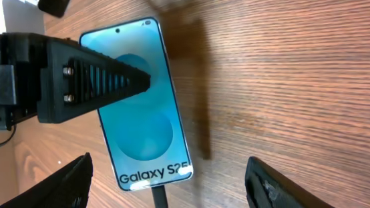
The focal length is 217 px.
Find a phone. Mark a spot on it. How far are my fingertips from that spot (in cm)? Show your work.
Where the fingertips would meet: pixel (168, 166), depth ≈ 9.5 cm
Phone: pixel (148, 128), depth ≈ 18.8 cm
Forward = object depth - fingertip depth = 18.8 - 9.5 = 9.3 cm
Right of the fingertips ≈ -1.8 cm
Down from the fingertips ≈ 0.1 cm
Total distance = √(forward² + right² + down²) = √(9.3² + (-1.8)² + 0.1²) = 9.5 cm
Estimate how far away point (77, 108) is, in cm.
16.5
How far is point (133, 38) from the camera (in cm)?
18.5
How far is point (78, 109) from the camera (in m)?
0.165
